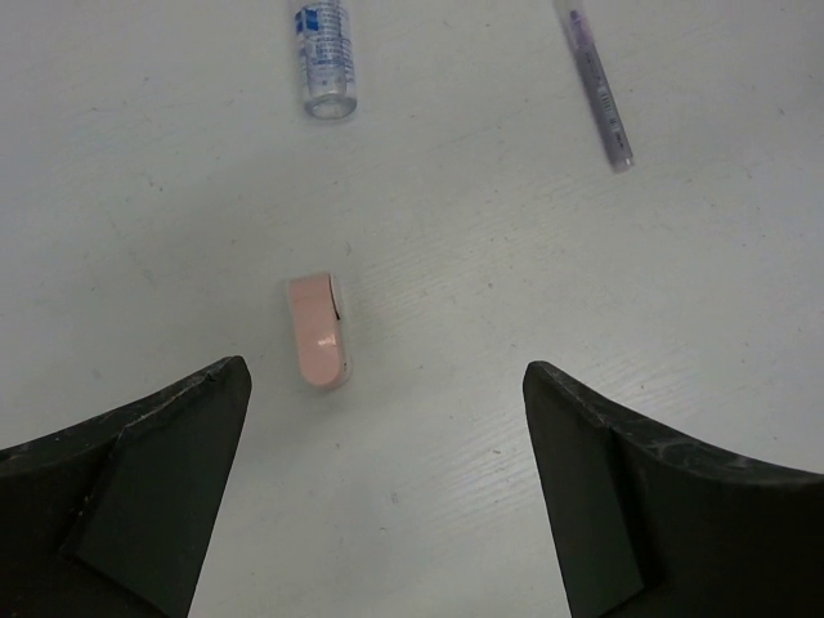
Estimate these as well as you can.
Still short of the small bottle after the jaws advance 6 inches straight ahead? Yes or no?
Yes.
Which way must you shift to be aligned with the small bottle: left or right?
left
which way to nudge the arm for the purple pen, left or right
right
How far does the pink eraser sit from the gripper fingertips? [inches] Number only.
5.1
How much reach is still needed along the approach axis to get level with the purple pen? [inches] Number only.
8.9
